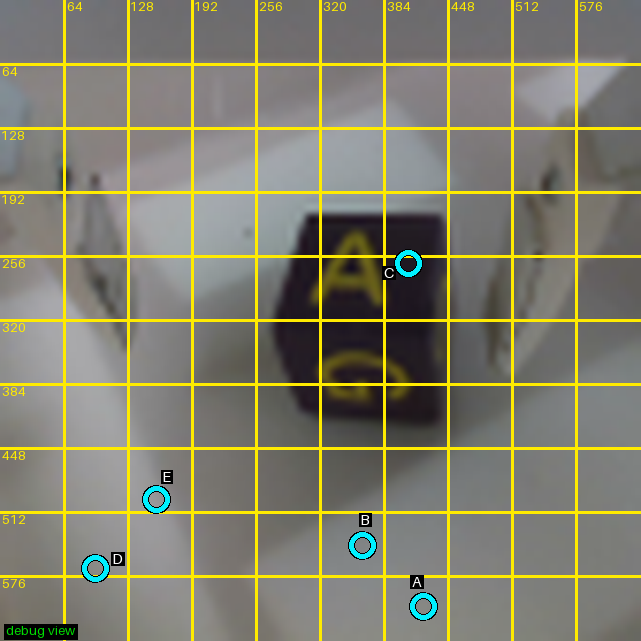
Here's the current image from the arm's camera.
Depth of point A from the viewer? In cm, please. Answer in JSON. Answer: {"estimate_cm": 13.9}
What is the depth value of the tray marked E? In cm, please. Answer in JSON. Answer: {"estimate_cm": 16.2}
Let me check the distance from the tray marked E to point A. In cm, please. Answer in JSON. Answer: {"estimate_cm": 5.8}
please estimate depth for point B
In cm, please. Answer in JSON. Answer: {"estimate_cm": 14.9}
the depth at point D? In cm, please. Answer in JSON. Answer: {"estimate_cm": 15.3}
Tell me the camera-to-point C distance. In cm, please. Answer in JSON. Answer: {"estimate_cm": 14.9}
